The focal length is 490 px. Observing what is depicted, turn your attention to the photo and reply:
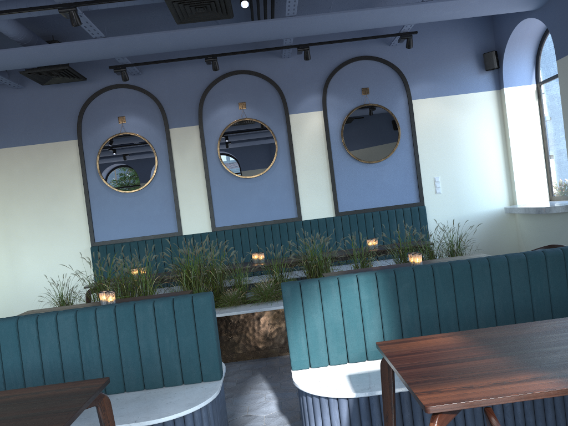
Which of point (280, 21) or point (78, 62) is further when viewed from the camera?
point (78, 62)

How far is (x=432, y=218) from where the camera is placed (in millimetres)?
7118

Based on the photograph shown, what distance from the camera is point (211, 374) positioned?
2795 millimetres

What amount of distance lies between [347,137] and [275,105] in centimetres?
113

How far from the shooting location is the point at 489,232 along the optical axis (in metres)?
7.14

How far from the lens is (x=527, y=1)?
5.71m

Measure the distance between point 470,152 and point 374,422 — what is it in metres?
5.56

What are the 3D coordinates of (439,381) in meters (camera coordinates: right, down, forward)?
(0.51, 0.56, 1.63)

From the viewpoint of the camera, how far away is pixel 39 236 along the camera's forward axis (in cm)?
697

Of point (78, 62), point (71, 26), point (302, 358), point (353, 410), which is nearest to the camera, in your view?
point (353, 410)

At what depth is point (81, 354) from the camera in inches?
109

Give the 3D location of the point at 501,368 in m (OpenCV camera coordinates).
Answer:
(0.74, 0.53, 1.68)

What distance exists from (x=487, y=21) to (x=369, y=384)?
21.0 ft

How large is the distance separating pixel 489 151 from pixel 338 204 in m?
2.32

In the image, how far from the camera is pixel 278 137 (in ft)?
23.1

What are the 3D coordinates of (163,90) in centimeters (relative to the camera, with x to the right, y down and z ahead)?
(-171, -175, 700)

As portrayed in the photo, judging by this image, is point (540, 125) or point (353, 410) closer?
point (353, 410)

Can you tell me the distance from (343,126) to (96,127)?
3.51 m

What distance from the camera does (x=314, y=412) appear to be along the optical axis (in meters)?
2.53

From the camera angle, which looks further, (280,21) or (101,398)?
(280,21)

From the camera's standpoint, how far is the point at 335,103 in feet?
23.2

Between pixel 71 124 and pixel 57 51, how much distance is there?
1.63 m

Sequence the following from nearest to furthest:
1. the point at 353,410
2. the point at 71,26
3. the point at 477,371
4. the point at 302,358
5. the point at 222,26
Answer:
the point at 477,371
the point at 353,410
the point at 302,358
the point at 222,26
the point at 71,26
